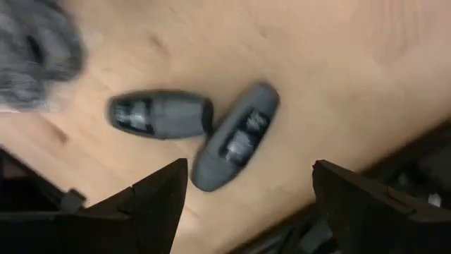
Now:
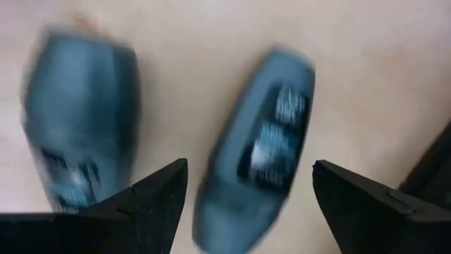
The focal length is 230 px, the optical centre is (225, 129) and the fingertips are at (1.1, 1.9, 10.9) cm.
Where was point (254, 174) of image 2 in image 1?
[227, 155]
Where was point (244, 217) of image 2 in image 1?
[217, 171]
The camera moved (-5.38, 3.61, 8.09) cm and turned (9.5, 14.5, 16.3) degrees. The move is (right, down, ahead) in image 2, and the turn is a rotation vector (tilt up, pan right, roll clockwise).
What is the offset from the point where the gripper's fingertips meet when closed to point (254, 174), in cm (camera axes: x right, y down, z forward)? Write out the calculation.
In image 1: (227, 155)
Lens distortion: small
With the camera's turn undone = (227, 155) rotated by (-9.5, -14.5, -16.3) degrees = (181, 202)
Shift in x = 181 - 254 = -73 px
Pixels from centre = 181 - 225 = -44 px
Depth = (focal length × move right - pixels from centre × move ahead) / shift = (230 × (-5.38) - (-44) × 8.09) / (-73) = (-1237.4 - (-355.96)) / (-73) = -881.44 / (-73) = 12.1 cm
Right of the camera = (x - centre x) × depth / focal length = (254 - 225) × 12.1 / 230 = 1.5 cm
Down from the camera = (y - centre y) × depth / focal length = (174 - 129) × 12.1 / 230 = 2.4 cm
Offset = (right, down, depth) - fingertips = (1.5, 2.4, 12.1) - (1.1, 1.9, 10.9) = (0.4, 0.5, 1.2) cm
Would the fingertips close on that exact spot? maybe
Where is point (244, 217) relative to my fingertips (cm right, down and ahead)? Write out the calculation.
In image 1: (217, 171)
Lens distortion: small
With the camera's turn undone = (217, 171) rotated by (-9.5, -14.5, -16.3) degrees = (175, 223)
Shift in x = 175 - 244 = -69 px
Pixels from centre = 175 - 225 = -50 px
Depth = (focal length × move right - pixels from centre × move ahead) / shift = (230 × (-5.38) - (-50) × 8.09) / (-69) = (-1237.4 - (-404.5)) / (-69) = -832.9 / (-69) = 12.1 cm
Right of the camera = (x - centre x) × depth / focal length = (244 - 225) × 12.1 / 230 = 1.0 cm
Down from the camera = (y - centre y) × depth / focal length = (217 - 129) × 12.1 / 230 = 4.6 cm
Offset = (right, down, depth) - fingertips = (1.0, 4.6, 12.1) - (1.1, 1.9, 10.9) = (-0.1, 2.7, 1.2) cm
Would the fingertips close on that exact spot? no
